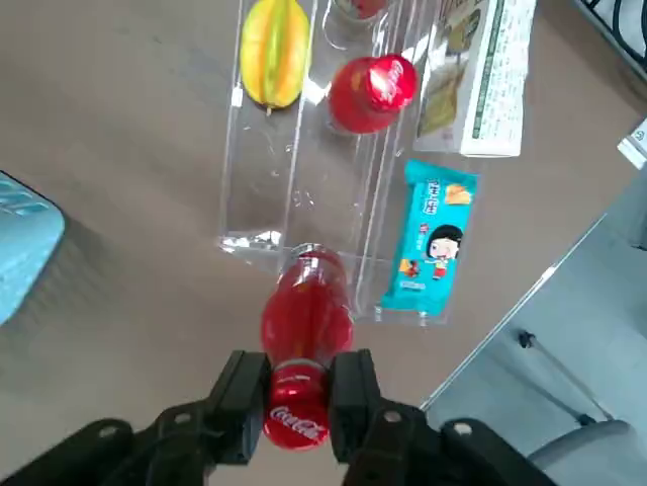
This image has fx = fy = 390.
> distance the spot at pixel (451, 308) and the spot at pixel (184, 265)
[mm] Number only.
353
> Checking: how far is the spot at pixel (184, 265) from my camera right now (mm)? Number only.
483
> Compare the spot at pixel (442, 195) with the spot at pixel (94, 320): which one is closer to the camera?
spot at pixel (442, 195)
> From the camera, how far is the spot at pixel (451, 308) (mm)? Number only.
530
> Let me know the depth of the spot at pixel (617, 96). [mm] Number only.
474
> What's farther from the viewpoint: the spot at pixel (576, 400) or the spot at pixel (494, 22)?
spot at pixel (576, 400)
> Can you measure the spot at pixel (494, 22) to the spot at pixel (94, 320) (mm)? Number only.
523
